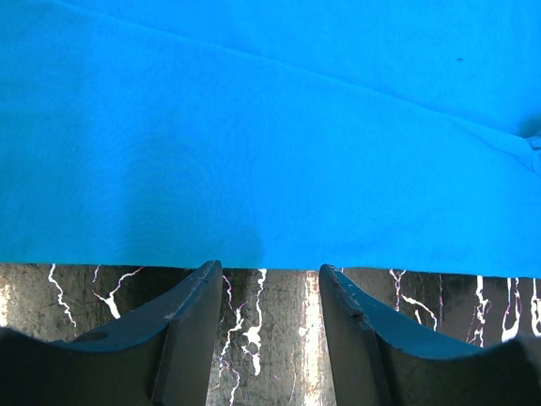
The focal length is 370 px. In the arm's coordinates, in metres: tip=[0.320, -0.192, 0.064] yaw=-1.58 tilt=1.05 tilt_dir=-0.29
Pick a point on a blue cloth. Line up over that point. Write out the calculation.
Blue cloth: at (285, 135)
Going straight down, the gripper lands at: (229, 275)
Error right in the picture ≈ 0.030 m
Error up in the picture ≈ 0.081 m
Picture right, in the arm's axes = (cos(yaw), sin(yaw)) = (cos(-1.58), sin(-1.58)) = (-0.009, -1.000)
Picture up, in the arm's axes = (-sin(yaw), cos(yaw)) = (1.000, -0.009)
Move = error right × picture right + error up × picture up = 0.030 × (-0.009, -1.000) + 0.081 × (1.000, -0.009) = (0.081, -0.031) m
Goal = tip + move = (0.320, -0.192) + (0.081, -0.031) = (0.401, -0.223) m
Length of the move = √(0.081² + (-0.031)²) = 0.087 m
Lined up to begin with (within 0.02 m)? 0.087 ≥ 0.02, so no
